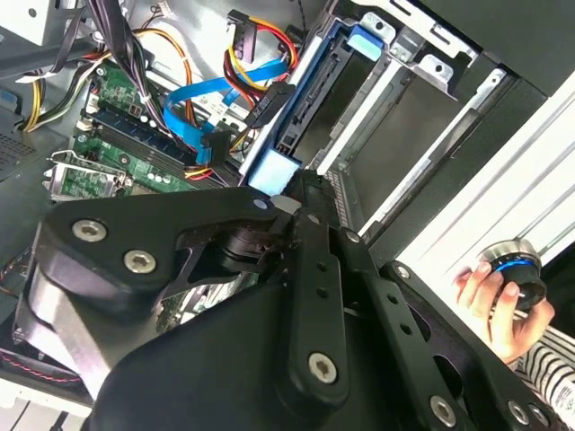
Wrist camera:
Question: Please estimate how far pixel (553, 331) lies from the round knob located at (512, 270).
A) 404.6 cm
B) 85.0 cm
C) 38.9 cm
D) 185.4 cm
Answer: C

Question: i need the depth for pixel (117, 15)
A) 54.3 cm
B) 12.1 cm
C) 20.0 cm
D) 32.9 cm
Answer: C

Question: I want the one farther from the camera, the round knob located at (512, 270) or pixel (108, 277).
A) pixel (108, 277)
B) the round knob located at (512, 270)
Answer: B

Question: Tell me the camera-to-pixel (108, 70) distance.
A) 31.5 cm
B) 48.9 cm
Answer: A

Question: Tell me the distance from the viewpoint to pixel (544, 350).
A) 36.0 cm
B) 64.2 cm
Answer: B

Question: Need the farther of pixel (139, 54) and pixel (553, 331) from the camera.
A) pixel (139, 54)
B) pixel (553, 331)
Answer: B

